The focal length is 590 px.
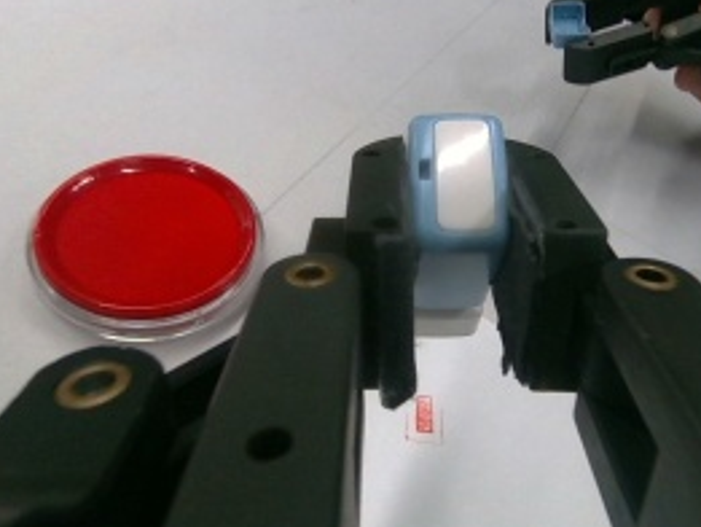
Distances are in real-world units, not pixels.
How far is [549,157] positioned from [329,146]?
0.636 ft

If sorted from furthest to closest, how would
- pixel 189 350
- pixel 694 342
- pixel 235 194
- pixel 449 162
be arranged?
pixel 235 194 > pixel 189 350 > pixel 449 162 > pixel 694 342

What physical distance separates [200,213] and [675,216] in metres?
0.25

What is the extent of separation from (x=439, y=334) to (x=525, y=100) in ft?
0.88

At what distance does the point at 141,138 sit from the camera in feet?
0.88

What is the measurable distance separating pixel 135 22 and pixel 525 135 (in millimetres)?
221

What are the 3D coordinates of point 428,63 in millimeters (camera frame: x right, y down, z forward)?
(48, -122, 350)

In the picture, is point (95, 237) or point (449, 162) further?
point (95, 237)

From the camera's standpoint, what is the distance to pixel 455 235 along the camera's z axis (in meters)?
0.10

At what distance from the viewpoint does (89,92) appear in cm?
27.9

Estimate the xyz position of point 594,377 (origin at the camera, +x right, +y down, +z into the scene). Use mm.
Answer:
(35, 16, 80)

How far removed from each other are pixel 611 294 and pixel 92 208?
19.8 cm

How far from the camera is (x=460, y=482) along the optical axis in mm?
194

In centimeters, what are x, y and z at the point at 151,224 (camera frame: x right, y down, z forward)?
(-7.2, -1.5, 22.3)

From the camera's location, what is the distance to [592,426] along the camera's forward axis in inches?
3.16

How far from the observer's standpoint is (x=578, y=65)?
260mm

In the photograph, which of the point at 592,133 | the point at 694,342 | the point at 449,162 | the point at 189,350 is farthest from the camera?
the point at 592,133

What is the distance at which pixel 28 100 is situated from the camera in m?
0.27

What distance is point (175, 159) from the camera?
23.9cm

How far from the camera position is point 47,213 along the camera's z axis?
0.21 m

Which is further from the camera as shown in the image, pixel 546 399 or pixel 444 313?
pixel 546 399

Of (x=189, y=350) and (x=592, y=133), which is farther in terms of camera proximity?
(x=592, y=133)

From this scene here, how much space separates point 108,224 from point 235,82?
0.390 ft
